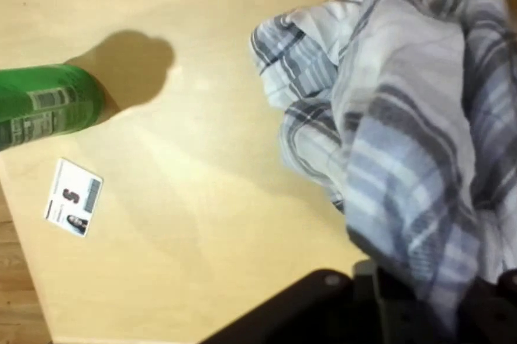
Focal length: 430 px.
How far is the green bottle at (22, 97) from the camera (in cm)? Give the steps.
True size: about 6.5 cm
Endpoints: (20, 68), (27, 142)
Size in the image = sqrt((27 - 20)^2 + (142 - 68)^2) = 74 px
Depth = focal length * true size / size in the image = 430 * 6.5 / 74 = 37.8 cm
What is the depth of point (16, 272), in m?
1.15
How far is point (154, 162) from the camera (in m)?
0.47
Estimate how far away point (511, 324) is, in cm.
9.5
